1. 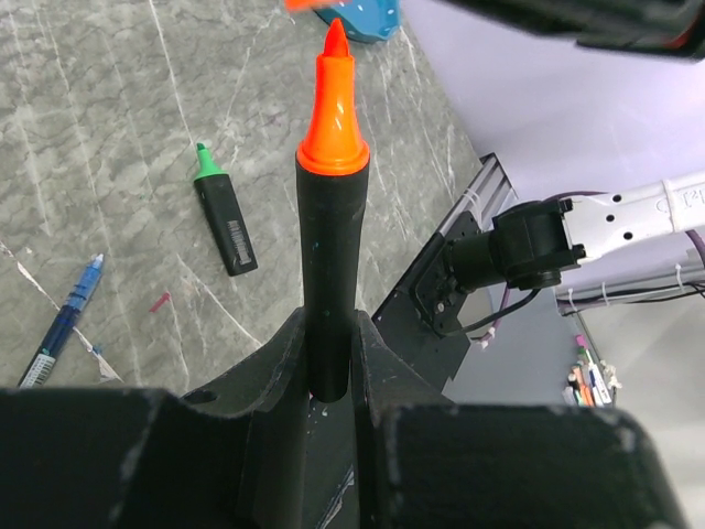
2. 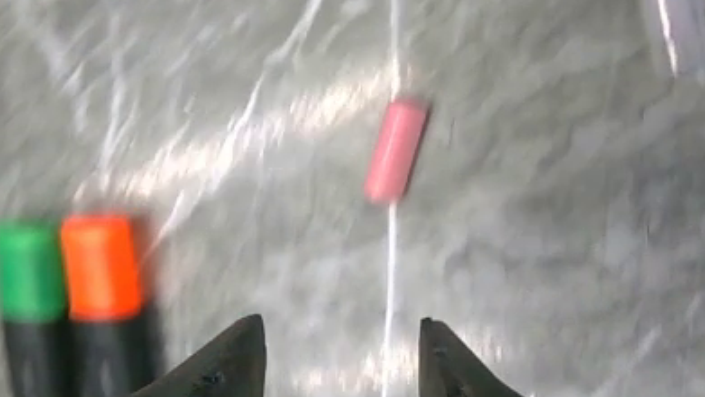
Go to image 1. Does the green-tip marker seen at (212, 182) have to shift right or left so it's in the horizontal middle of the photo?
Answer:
Right.
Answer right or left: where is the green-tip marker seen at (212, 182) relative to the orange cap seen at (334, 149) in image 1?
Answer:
Left.
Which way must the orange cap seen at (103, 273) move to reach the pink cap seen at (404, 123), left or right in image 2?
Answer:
Right.
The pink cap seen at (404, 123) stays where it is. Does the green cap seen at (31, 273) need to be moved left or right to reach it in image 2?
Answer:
Right.
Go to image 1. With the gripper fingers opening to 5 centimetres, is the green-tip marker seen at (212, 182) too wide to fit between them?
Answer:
No.
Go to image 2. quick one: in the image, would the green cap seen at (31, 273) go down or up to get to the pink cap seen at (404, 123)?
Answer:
Up.
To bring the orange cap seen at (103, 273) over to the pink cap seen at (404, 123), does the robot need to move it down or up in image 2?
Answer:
Up.
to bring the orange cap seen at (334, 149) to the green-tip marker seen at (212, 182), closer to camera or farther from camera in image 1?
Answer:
Farther.
